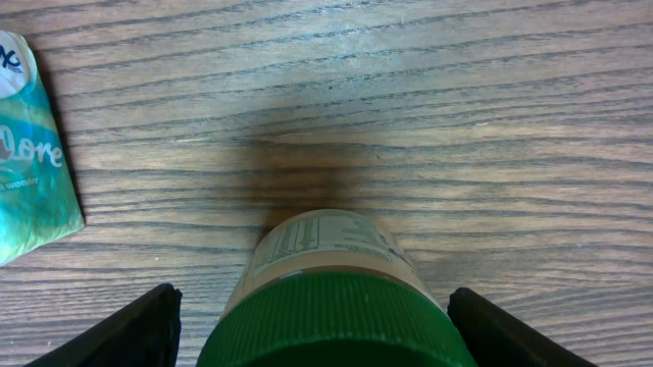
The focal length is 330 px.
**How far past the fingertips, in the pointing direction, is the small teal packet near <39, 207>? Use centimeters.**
Still 2.6cm.

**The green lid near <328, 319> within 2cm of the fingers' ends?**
nope

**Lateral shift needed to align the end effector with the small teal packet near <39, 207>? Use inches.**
For the small teal packet near <39, 207>: 3.9in to the left.

